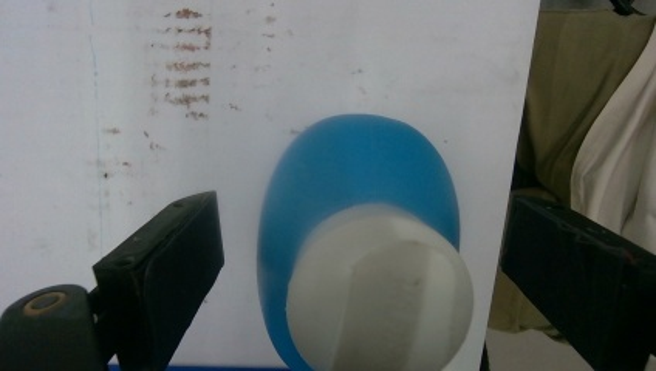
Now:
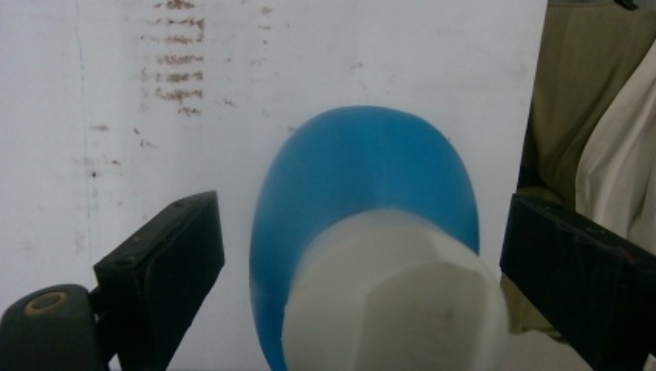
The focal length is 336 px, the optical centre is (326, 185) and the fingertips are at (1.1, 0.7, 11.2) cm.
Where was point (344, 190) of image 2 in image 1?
[341, 188]
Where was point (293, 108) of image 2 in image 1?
[295, 113]
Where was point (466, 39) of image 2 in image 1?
[461, 46]
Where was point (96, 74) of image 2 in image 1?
[109, 80]
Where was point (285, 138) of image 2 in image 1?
[289, 141]
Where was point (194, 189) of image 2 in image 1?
[199, 189]
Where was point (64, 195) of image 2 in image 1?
[77, 195]
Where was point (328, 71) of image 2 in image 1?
[329, 77]
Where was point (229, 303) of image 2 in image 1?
[233, 300]
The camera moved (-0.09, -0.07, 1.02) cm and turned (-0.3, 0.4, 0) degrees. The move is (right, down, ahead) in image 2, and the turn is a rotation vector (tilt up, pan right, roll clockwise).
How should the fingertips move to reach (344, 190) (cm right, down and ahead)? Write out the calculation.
In image 1: (341, 188)
Lens distortion: small
Corrected for the turn = (341, 188) rotated by (0.3, -0.4, 0) degrees = (339, 186)
Disparity in x = 339 - 344 = -5 px, too small to triangulate
Estimated depth: about 8.0 cm
Right of the camera = (x - centre x) * depth / focal length = (344 - 326) * 8.0 / 336 = 0.4 cm
Down from the camera = (y - centre y) * depth / focal length = (190 - 185) * 8.0 / 336 = 0.1 cm
From the fingertips = (right, down, depth) - fingertips = (0.4, 0.1, 8.0) - (1.1, 0.7, 11.2) = (-0.7, -0.6, -3.2) cm
Between the fingers? maybe
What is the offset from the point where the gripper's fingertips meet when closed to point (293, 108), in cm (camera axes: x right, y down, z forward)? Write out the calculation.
In image 1: (295, 113)
Lens distortion: small
Corrected for the turn = (295, 113) rotated by (0.3, -0.4, 0) degrees = (293, 111)
Disparity in y = 111 - 108 = 3 px, too small to triangulate
Estimated depth: about 22.3 cm
Right of the camera = (x - centre x) * depth / focal length = (293 - 326) * 22.3 / 336 = -2.2 cm
Down from the camera = (y - centre y) * depth / focal length = (108 - 185) * 22.3 / 336 = -5.1 cm
From the fingertips = (right, down, depth) - fingertips = (-2.2, -5.1, 22.3) - (1.1, 0.7, 11.2) = (-3.3, -5.8, 11.1) cm
Between the fingers? no
